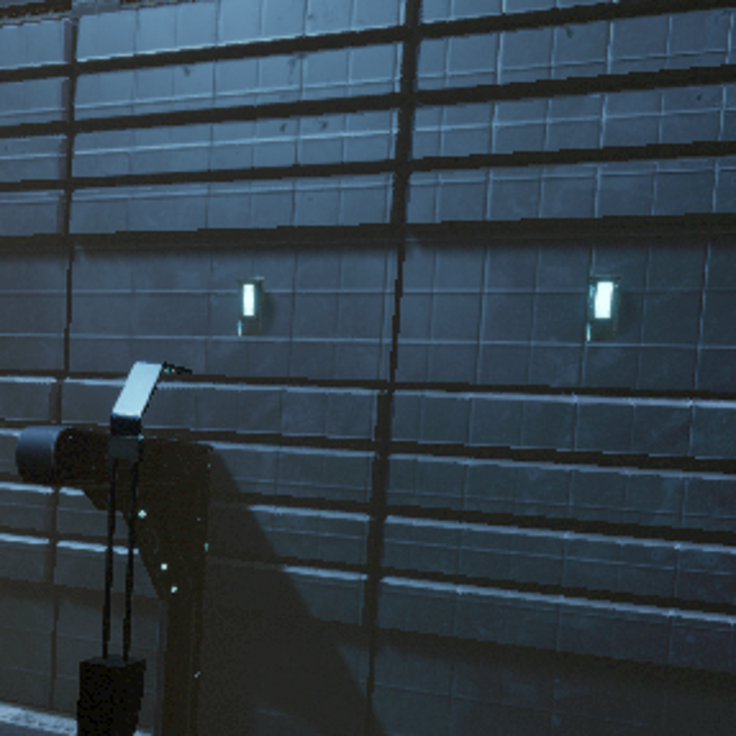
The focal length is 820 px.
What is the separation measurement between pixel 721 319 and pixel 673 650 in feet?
14.7

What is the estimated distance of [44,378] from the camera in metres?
14.7

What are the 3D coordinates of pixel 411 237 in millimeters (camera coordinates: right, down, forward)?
(666, -1802, 12922)

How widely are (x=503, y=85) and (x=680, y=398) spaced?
16.6ft

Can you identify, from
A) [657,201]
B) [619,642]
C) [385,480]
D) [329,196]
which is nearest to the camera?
[619,642]

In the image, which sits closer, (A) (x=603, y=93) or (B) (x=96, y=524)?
(A) (x=603, y=93)

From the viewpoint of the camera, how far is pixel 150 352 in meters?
14.2

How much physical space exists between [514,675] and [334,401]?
16.2ft

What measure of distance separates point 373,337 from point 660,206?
4.38 meters

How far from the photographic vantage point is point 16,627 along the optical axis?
47.2 feet

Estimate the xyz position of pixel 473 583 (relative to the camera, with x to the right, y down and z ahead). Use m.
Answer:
(1.57, 3.23, 11.75)

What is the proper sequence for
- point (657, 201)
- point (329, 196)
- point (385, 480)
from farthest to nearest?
1. point (329, 196)
2. point (385, 480)
3. point (657, 201)

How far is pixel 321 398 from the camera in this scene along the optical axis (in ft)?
42.0

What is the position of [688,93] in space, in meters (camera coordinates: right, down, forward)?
(4.22, -3.43, 11.67)

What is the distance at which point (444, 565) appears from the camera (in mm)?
11722

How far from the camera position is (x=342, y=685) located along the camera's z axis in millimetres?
12170

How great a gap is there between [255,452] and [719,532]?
6.95 metres

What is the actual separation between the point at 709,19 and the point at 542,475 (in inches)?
246

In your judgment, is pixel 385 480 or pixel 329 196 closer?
pixel 385 480

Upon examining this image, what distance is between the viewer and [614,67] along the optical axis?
39.6 ft

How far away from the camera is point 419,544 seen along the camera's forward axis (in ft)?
39.1

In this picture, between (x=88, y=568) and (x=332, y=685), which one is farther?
(x=88, y=568)

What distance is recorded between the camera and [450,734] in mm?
11487
